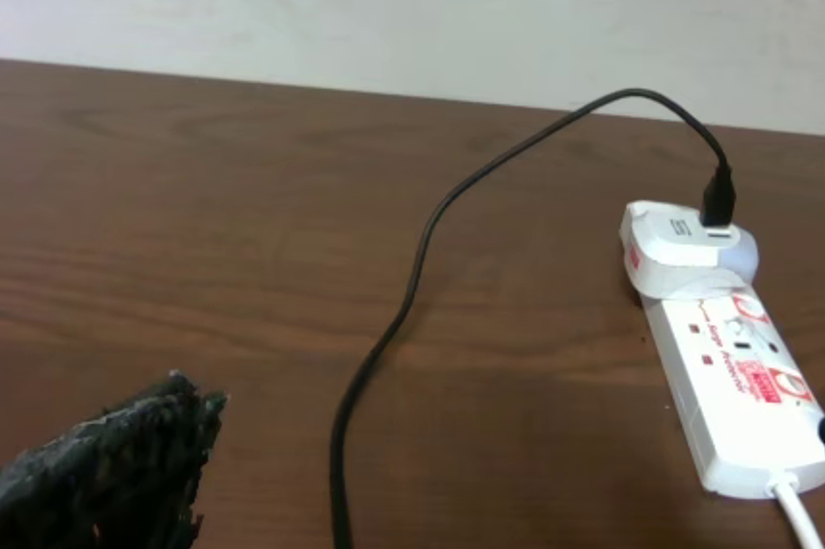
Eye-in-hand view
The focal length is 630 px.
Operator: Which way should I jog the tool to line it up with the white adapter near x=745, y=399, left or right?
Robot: Right.
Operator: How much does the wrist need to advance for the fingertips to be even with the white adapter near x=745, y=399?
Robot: About 6.0 in.
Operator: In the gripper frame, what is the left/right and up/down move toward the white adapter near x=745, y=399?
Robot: 4.4 in right, 5.1 in down.
